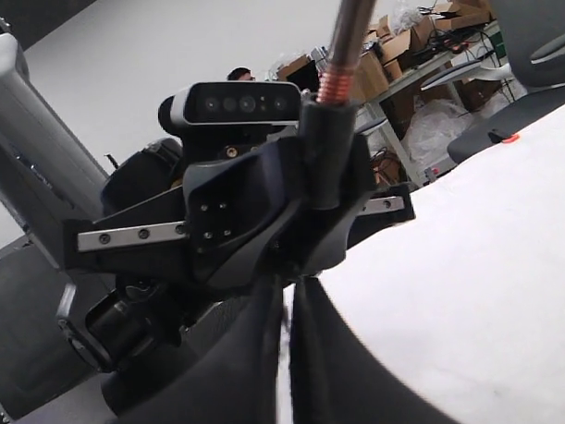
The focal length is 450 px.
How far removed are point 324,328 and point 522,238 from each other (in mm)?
396

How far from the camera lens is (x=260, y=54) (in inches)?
122.27

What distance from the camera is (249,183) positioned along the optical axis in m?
0.150

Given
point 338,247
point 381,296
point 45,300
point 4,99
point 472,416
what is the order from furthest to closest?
point 45,300
point 381,296
point 4,99
point 472,416
point 338,247

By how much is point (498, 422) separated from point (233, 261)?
0.749 feet

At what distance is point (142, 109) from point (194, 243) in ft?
11.045

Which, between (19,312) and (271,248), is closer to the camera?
(271,248)

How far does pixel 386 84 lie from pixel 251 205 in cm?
192.8

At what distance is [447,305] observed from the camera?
40.8 cm

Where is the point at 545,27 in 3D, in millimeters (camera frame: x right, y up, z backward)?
(768, 541, -1305)

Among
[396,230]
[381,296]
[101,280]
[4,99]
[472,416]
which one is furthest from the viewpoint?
[396,230]

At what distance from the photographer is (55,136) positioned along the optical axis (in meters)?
0.364

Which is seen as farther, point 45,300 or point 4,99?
point 45,300

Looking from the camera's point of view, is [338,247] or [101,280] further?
[101,280]

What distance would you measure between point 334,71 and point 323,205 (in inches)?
1.47

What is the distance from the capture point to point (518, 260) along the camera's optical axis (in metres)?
0.403

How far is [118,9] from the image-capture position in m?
3.136

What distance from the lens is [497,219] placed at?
477mm

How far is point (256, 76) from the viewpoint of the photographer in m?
3.146

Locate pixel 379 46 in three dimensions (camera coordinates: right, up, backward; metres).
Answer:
(0.432, 0.736, -1.987)

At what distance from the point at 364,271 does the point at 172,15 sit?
3.052 metres

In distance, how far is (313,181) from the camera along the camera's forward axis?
4.95 inches

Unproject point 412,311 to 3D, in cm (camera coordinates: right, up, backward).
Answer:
(12.2, -9.3, -42.9)
